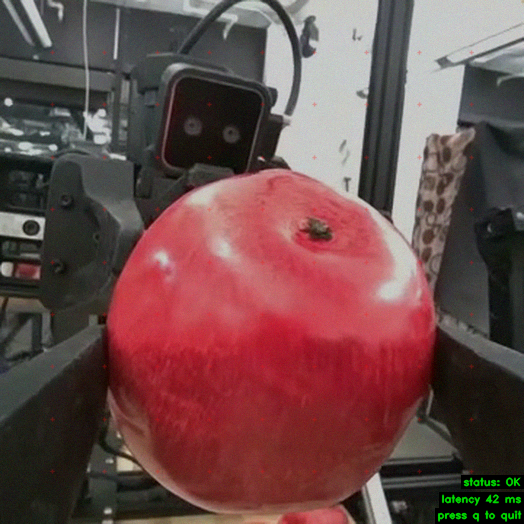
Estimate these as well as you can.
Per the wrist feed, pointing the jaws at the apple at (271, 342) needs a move up.
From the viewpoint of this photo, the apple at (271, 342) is 8.6 centimeters away.
